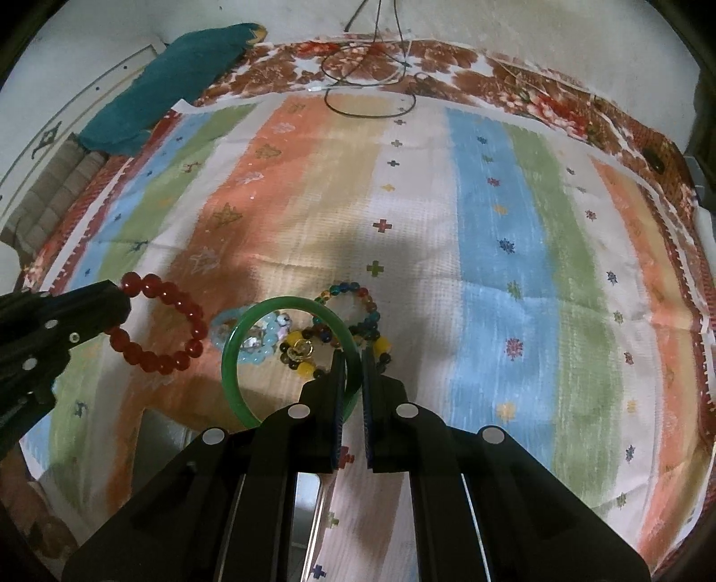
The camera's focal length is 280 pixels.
What's the distance between point [395, 403] and point [588, 317] (cm)? roughly 28.9cm
does point [395, 403] sit closer to the lens than point [385, 177] does
Yes or no? yes
closest to cam between point [588, 317] and point [566, 406]? point [566, 406]
Along the camera's depth axis, how much farther is point [573, 194] than point [161, 376] (cm)? roughly 11.4cm
Calculate the distance from point [566, 406] to point [385, 177]. (Unit: cm) roughly 33.3cm
Depth to point [384, 486], please. (Unit: cm) roughly 17.5cm
